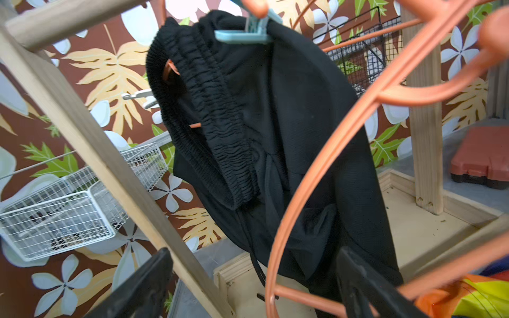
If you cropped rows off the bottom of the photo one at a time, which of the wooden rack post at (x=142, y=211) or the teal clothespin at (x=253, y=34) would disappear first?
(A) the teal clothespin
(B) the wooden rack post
(B) the wooden rack post
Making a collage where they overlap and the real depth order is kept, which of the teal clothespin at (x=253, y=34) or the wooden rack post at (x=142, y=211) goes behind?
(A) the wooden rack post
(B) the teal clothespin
(A) the wooden rack post
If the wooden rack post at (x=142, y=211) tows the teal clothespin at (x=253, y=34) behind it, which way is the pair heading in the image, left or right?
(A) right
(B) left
(B) left
